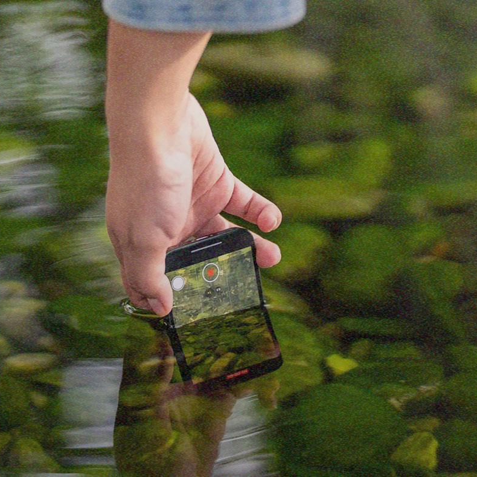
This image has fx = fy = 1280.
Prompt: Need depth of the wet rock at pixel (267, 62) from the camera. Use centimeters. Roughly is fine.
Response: 153cm

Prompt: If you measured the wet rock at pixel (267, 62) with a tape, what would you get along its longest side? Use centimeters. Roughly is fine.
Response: 16cm

